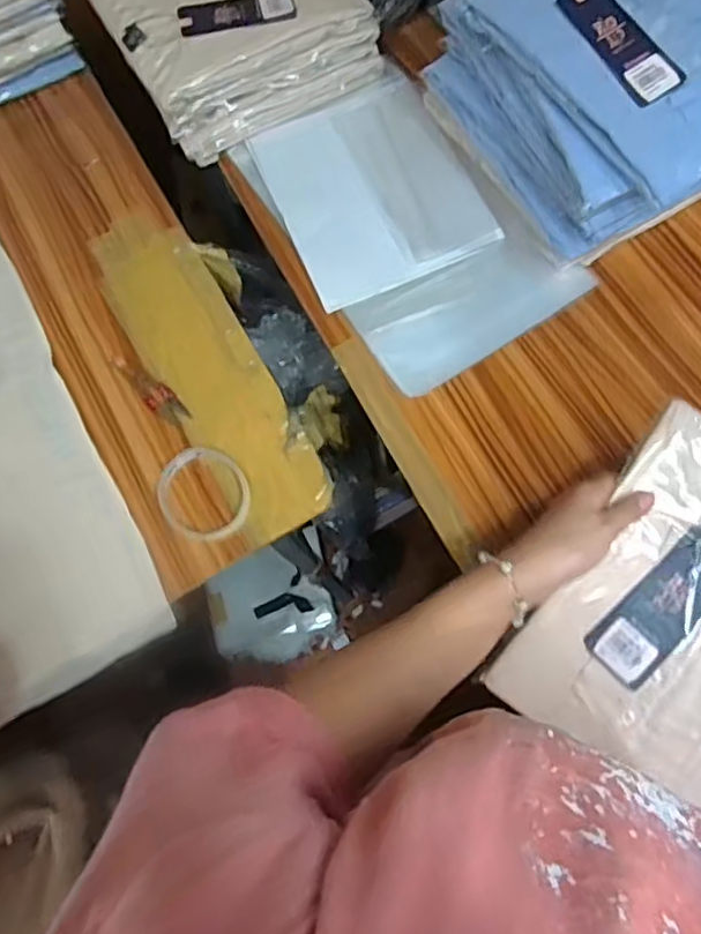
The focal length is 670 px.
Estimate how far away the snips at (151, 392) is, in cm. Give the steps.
Edges: (115, 359), (181, 425)
Real size ≈ 9.3 cm
Size in the image = sqrt((181 - 115)^2 + (425 - 359)^2) = 93 px
Distance = focal length * real size / size in the image = 670 * 9.3 / 93 = 67.0 cm
